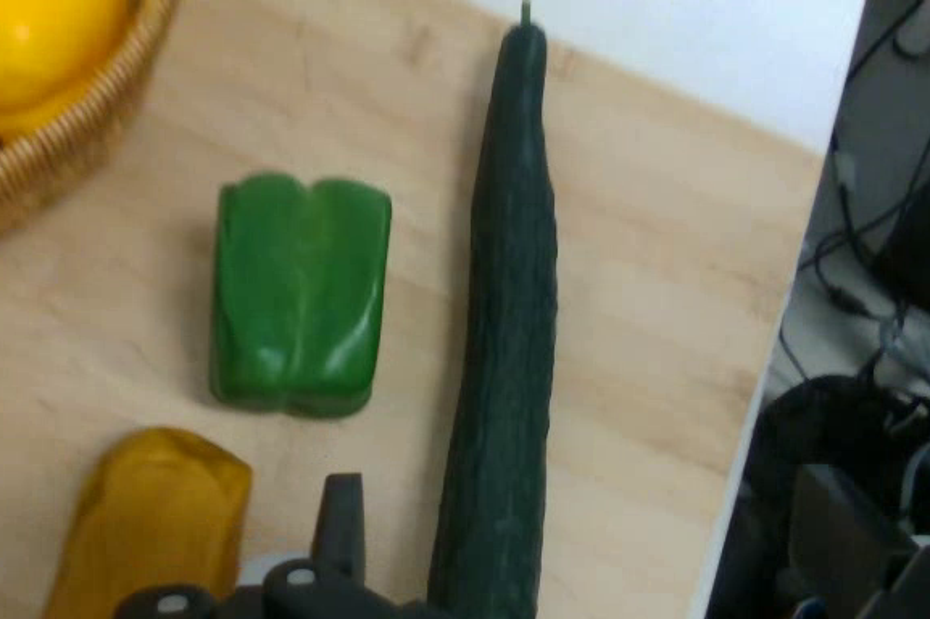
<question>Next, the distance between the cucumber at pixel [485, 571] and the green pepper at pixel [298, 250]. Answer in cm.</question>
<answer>12</answer>
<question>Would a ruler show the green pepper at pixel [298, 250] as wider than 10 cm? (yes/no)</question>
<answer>No.</answer>
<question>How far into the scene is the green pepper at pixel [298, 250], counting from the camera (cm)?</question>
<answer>32</answer>
